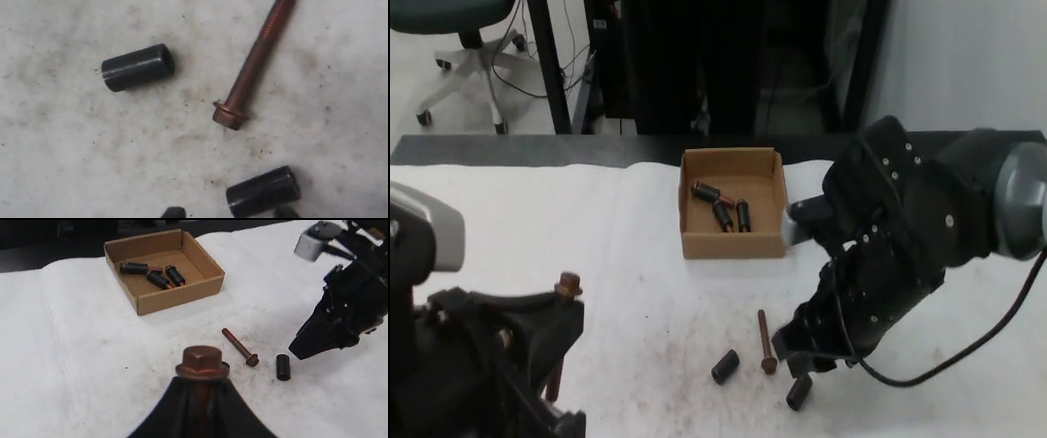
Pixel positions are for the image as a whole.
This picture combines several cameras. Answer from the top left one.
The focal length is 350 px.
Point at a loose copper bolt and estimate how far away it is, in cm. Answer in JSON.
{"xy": [253, 57], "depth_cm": 17.3}
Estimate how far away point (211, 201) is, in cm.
19.0
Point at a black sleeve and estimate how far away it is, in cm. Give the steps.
Position in the image: (263, 191)
Edge pixels: (228, 205), (297, 180)
Size in the image = √((297 − 228)² + (205 − 180)²) = 73 px
True size ≈ 3.6 cm
Depth = focal length × true size / size in the image = 350 × 3.6 / 73 = 17.3 cm
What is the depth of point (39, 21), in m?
0.207
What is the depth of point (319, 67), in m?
0.176
